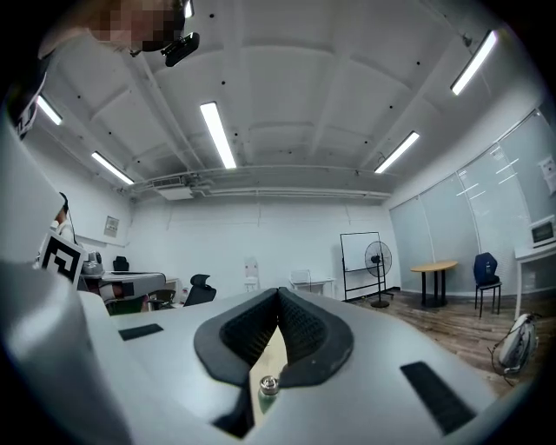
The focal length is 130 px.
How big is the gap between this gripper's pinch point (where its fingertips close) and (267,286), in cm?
292.4

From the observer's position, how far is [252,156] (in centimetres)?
282.4

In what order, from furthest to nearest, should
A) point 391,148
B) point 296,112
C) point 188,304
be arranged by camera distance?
point 391,148 → point 296,112 → point 188,304

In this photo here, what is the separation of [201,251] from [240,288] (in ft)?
4.051

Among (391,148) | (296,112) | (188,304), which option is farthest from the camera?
(391,148)

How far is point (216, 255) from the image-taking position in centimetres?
280.3

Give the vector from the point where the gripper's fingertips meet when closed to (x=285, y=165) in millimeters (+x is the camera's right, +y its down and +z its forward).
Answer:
(122, -1178, 2319)

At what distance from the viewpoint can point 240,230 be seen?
9.922 feet

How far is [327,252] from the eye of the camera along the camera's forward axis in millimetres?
3021

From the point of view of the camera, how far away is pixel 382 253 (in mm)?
2439

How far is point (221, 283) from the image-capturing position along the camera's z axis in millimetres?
2630

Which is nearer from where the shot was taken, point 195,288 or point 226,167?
point 195,288

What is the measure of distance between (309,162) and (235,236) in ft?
8.730

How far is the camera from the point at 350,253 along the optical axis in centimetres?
279.1

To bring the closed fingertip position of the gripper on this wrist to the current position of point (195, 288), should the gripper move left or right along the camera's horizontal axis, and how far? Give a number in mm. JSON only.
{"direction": "left", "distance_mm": 1029}

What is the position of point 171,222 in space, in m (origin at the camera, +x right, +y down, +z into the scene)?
(-2.890, -0.014, 2.944)

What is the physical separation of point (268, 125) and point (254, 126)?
0.958 feet

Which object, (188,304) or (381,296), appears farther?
(381,296)

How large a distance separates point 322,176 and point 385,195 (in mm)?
1857

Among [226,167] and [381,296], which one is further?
[381,296]

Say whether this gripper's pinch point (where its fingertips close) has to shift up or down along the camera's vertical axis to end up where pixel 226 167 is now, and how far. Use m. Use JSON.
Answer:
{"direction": "up", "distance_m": 1.030}

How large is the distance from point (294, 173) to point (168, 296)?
12.898ft

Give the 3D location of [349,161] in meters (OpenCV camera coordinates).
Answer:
(1.962, -1.742, 3.221)

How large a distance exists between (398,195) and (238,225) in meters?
4.334

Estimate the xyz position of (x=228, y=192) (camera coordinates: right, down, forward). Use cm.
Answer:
(-114.7, -69.1, 278.2)

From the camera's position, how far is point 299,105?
6.084 ft

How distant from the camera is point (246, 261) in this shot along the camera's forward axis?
9.118ft
